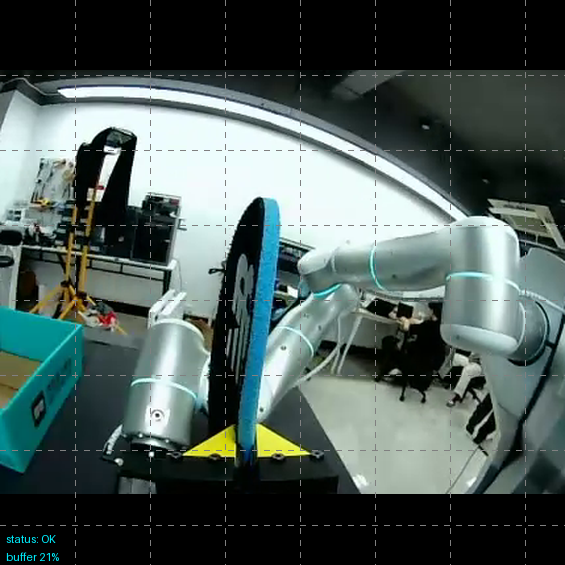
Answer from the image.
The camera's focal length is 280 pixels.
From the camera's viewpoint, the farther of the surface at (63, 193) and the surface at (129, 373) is the surface at (63, 193).
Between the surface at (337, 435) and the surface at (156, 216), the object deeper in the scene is the surface at (156, 216).
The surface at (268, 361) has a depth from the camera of 0.48 m.
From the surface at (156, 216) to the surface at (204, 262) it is 0.79 m.
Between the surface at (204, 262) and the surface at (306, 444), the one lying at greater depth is the surface at (204, 262).
